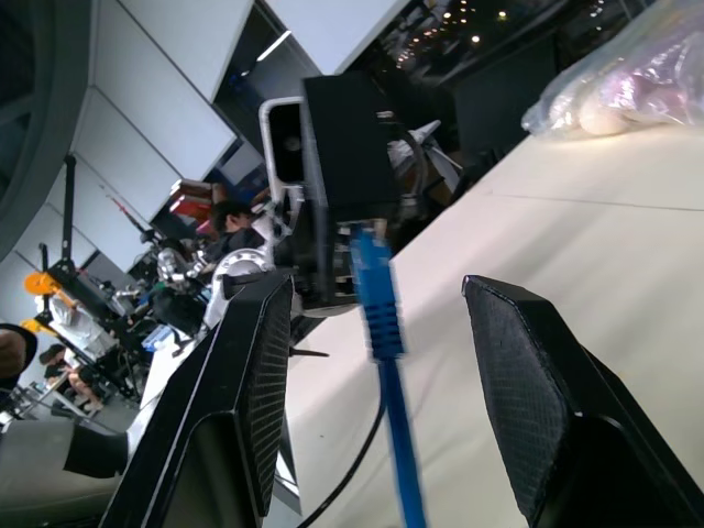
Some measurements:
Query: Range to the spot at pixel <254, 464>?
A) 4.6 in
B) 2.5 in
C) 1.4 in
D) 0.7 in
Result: B
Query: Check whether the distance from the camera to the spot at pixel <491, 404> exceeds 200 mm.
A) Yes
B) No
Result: B
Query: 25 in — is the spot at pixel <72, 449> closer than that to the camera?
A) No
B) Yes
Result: B
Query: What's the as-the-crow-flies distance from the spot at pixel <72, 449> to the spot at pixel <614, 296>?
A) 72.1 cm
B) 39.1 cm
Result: B
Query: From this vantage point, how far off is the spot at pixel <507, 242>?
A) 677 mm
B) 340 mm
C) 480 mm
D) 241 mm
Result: C
